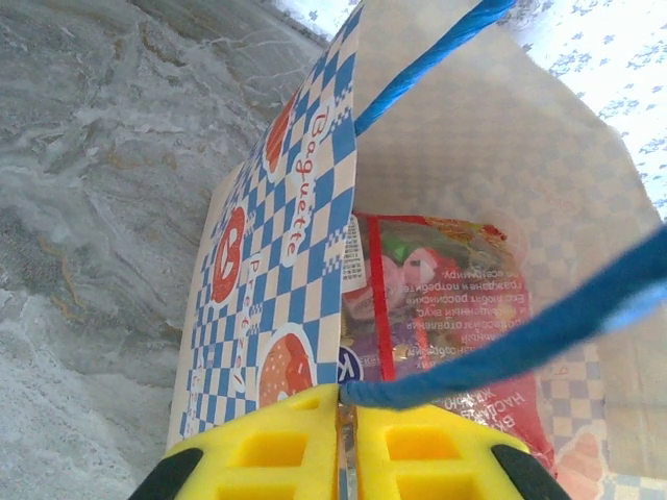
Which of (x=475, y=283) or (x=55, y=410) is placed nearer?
(x=475, y=283)

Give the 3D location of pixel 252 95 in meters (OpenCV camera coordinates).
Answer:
(-0.093, -0.168, 0.439)

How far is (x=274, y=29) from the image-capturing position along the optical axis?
0.481 meters

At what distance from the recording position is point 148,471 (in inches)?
11.86

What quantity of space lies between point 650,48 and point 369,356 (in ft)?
1.717

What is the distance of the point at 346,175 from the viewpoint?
11.4 centimetres

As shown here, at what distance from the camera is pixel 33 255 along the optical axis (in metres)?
0.298

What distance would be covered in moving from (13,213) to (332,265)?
305 mm

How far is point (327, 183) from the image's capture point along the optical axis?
4.89 inches

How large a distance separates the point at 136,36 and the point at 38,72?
9.5 centimetres

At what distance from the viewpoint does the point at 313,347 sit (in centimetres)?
11.3

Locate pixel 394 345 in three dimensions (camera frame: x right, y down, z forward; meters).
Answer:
(0.031, 0.053, 0.231)

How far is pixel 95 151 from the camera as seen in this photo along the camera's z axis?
0.340m

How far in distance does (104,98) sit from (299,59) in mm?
228

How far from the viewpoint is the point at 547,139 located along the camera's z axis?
251 mm

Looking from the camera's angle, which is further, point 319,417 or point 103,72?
point 103,72

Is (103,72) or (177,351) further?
(103,72)

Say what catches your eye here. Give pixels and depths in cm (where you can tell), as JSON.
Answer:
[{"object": "blue cord handle", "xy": [492, 347]}, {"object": "red snack packet", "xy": [448, 302], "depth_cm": 24.2}]
